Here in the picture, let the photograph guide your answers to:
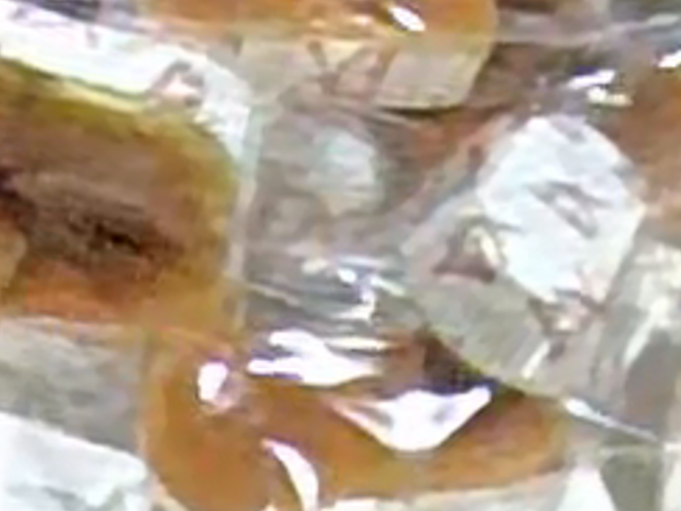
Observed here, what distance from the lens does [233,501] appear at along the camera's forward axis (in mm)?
609

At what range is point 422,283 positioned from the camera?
25.11 inches

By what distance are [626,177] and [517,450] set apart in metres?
0.119

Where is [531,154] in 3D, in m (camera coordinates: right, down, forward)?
(0.067, -0.035, 0.706)

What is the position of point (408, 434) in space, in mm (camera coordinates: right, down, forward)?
(21, 56, 633)

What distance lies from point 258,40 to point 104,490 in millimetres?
169

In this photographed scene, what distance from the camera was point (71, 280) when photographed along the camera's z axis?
0.673 m

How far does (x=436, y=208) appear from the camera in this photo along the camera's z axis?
0.669 meters

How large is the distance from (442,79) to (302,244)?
8.3 centimetres

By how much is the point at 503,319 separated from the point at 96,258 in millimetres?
145

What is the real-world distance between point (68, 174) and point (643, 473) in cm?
21.9

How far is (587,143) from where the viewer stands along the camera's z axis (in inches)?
28.73

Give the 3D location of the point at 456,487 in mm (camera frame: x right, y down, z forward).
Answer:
(37, 74, 646)

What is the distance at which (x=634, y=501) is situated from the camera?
26.59 inches

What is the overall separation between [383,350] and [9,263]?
0.132 m

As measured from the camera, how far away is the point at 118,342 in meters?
0.663

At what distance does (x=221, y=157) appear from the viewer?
645 mm

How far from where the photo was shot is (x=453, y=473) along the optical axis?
64.6cm
